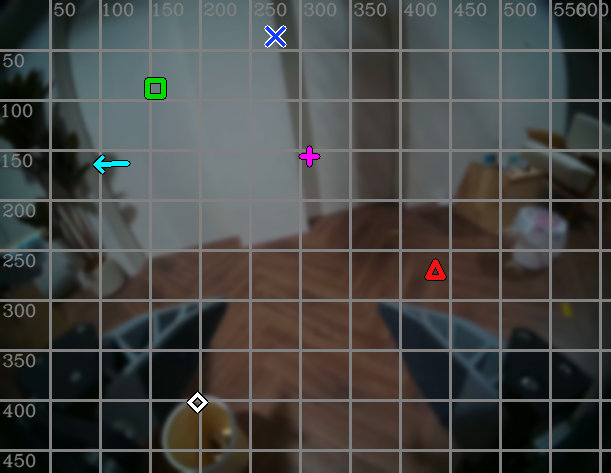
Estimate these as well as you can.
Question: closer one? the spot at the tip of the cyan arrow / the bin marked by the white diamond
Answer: bin marked by the white diamond

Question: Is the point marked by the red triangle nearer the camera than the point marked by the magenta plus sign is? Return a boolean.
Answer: True

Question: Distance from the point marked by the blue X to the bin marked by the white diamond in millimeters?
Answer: 1597

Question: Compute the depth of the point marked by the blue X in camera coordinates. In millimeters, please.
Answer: 1079

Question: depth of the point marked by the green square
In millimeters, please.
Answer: 1216

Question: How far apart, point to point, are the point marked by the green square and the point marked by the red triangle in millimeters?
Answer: 1892

